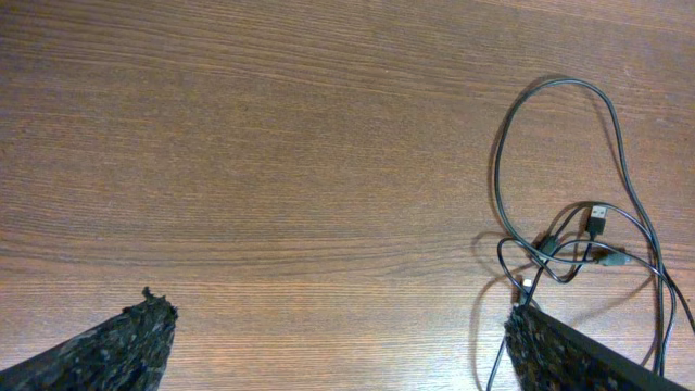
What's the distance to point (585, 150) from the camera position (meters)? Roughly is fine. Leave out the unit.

0.37

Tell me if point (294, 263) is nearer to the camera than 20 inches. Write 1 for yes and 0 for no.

1

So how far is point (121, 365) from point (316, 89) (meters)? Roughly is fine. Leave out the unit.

0.28

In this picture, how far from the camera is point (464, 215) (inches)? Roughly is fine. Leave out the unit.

13

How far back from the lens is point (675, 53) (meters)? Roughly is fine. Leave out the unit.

0.40

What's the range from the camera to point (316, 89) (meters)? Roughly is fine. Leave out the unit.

0.32

